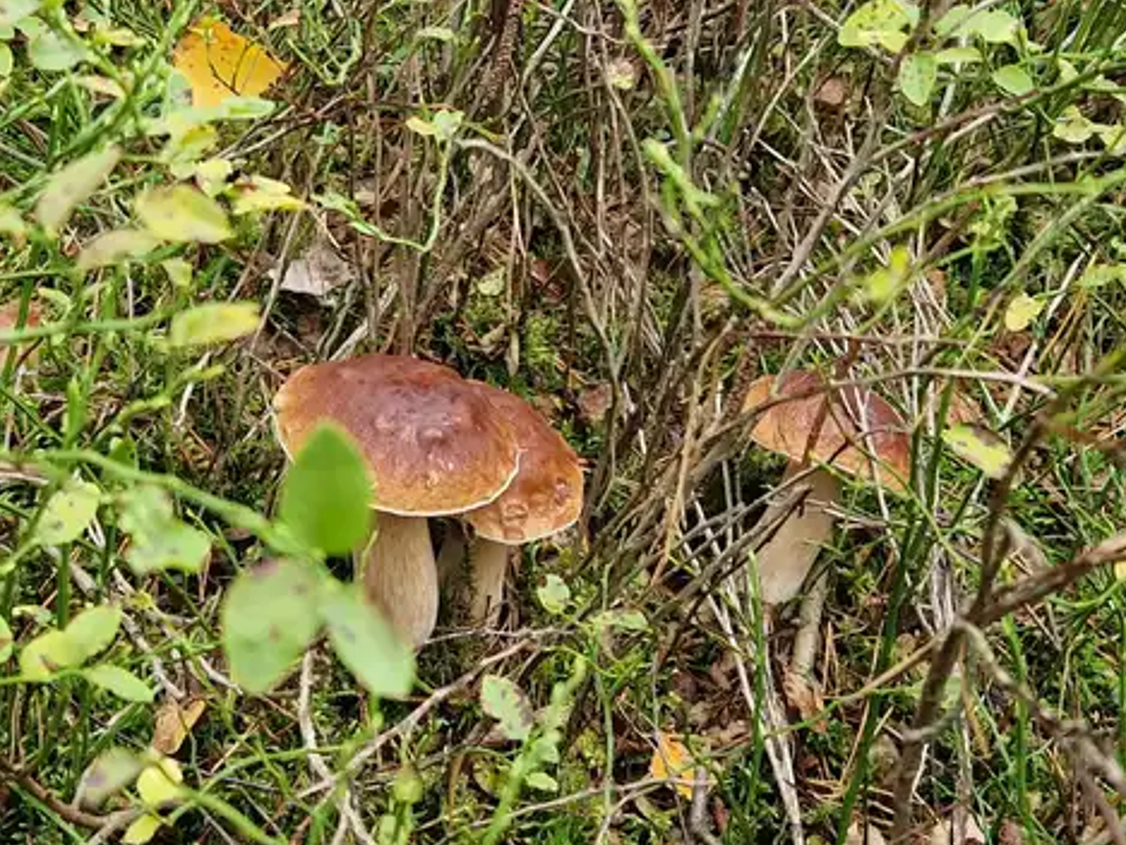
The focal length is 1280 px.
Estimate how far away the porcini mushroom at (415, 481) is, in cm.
42.2
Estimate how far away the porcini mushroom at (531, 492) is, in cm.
45.2
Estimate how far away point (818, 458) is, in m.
0.489
